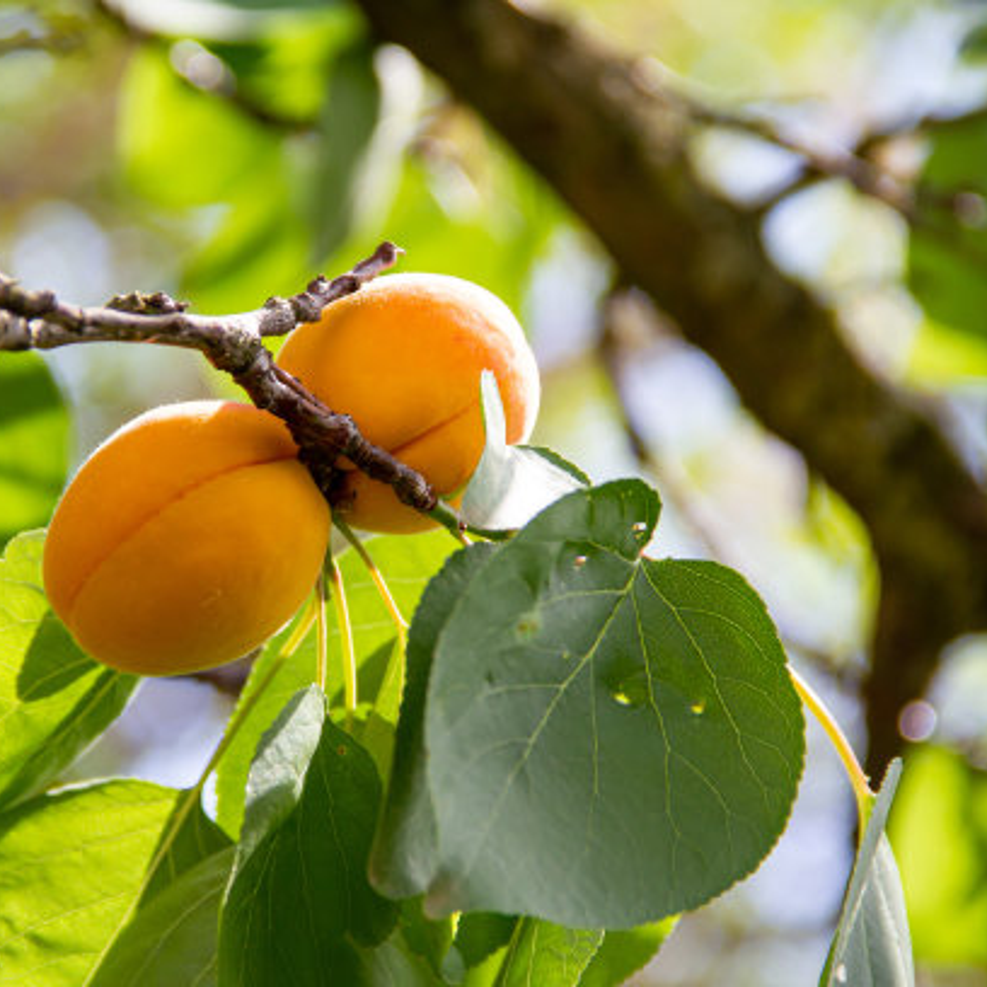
3D distance between the broad green leaf @ column 603, row 724 and the surface at column 552, row 719	1.0 cm.
camera depth of the broad green leaf @ column 603, row 724	31.8 cm.
real distance the surface at column 586, row 816 to the surface at column 456, row 630	3.5 cm.
